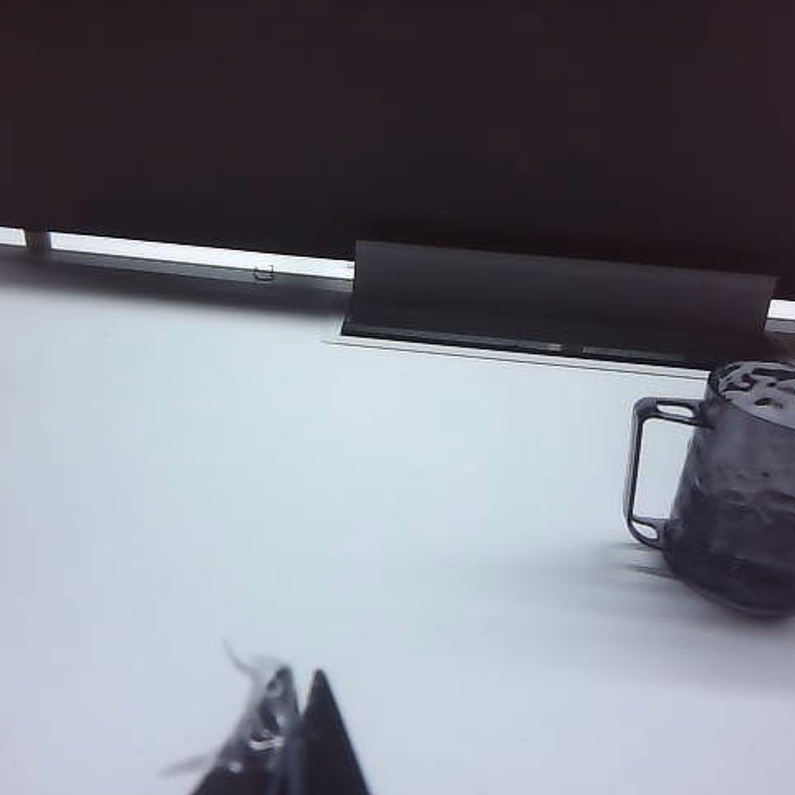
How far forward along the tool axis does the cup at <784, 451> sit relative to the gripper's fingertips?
0.206 m

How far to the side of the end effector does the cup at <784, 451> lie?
right by 0.182 m

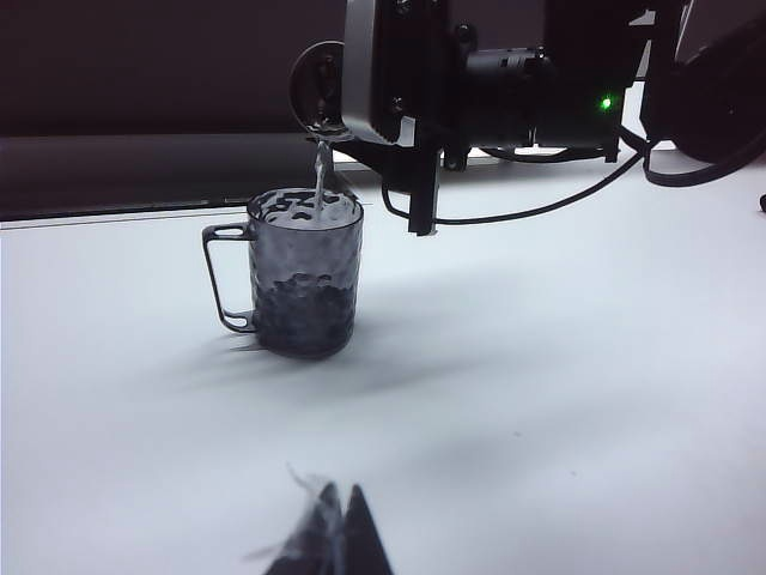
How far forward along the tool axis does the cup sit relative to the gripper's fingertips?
0.245 m

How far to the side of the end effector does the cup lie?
left by 0.050 m

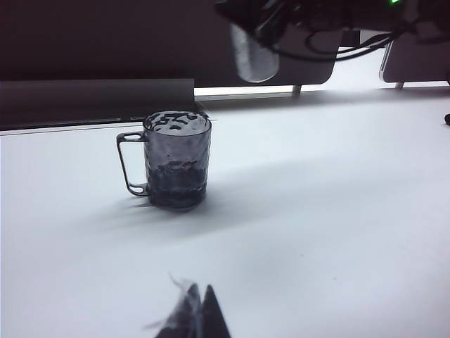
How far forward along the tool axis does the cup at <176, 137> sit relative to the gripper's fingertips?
0.243 m

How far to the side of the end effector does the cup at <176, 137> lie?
left by 0.051 m

